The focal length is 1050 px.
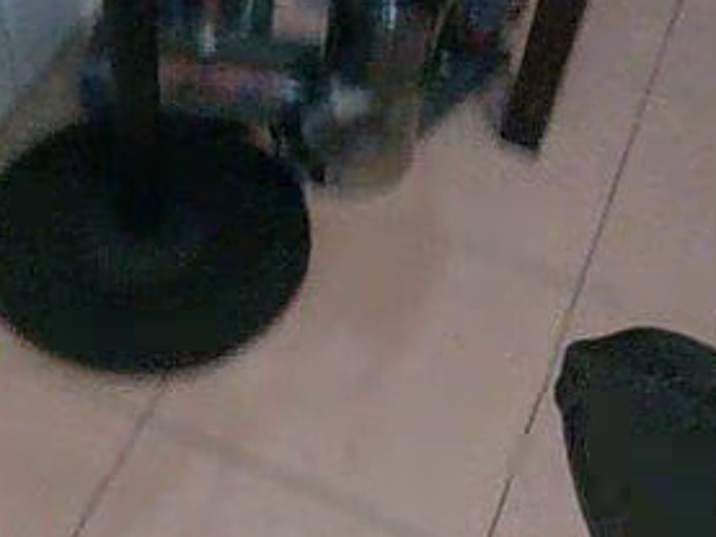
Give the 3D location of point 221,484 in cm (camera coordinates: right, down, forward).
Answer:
(-10.5, 16.6, 79.0)

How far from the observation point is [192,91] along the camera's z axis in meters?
0.95

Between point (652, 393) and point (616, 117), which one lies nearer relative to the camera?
point (652, 393)

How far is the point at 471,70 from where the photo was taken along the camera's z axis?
1004mm

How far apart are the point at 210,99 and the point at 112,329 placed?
0.24 metres

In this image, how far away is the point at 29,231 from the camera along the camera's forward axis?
86.9 cm

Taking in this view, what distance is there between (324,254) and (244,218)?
0.08 meters

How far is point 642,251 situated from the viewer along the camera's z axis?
0.94 m

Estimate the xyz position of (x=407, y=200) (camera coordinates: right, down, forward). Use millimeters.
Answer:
(41, -60, 958)

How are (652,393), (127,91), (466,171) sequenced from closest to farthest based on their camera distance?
(652,393) → (127,91) → (466,171)

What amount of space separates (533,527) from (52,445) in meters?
0.37

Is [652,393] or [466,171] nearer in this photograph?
[652,393]

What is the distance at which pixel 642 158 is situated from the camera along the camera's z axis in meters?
1.01

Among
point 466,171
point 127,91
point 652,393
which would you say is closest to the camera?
point 652,393

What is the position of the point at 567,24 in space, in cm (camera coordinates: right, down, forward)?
(16.5, -19.5, 88.7)

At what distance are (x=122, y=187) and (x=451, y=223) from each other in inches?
11.54

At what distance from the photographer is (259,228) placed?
2.932 ft

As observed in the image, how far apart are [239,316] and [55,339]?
150 millimetres

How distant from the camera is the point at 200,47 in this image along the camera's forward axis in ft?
3.13

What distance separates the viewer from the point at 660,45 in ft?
3.61

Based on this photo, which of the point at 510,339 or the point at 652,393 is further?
the point at 510,339

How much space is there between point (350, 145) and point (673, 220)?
0.29 metres

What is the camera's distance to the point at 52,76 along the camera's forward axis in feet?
3.27
